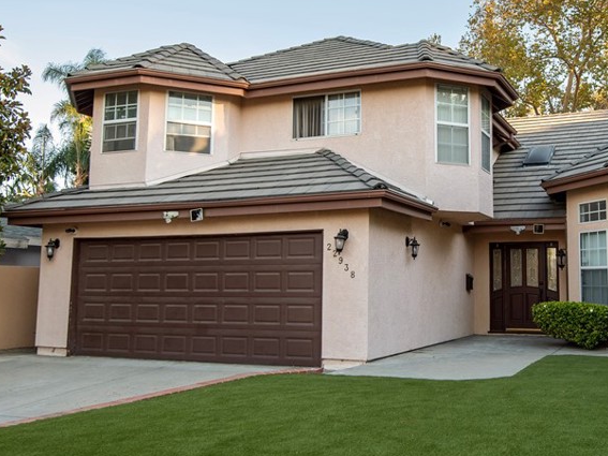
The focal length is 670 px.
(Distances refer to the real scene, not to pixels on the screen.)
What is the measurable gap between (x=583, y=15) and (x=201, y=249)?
21.4 metres

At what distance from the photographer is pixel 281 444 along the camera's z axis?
17.6 ft

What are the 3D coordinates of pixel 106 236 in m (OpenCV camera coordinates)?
(-3.67, 0.14, 13.14)

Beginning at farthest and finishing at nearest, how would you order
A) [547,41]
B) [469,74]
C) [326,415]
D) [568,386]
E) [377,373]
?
[547,41] > [469,74] > [377,373] > [568,386] > [326,415]

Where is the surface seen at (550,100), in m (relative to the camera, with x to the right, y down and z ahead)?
(10.76, -5.57, 27.93)

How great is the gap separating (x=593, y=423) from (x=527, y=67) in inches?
948

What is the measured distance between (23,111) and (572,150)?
498 inches

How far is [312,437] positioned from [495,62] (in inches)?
991

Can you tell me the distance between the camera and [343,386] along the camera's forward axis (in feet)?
27.3

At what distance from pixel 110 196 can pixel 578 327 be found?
30.0ft

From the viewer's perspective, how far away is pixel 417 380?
347 inches

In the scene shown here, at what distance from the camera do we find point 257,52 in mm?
16990

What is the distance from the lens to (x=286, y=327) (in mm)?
11300

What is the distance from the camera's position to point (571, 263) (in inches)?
517

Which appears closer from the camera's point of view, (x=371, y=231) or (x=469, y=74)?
(x=371, y=231)

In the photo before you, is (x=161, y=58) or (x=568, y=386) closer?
(x=568, y=386)

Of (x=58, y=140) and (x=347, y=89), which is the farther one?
(x=58, y=140)

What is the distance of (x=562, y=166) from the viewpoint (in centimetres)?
1574

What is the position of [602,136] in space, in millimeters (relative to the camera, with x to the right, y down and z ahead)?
(7835, -2393, 16710)

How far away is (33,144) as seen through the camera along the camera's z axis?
30767 millimetres

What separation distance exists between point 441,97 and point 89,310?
7940 millimetres

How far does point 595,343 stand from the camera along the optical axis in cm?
1187

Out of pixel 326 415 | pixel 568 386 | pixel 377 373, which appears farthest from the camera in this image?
pixel 377 373
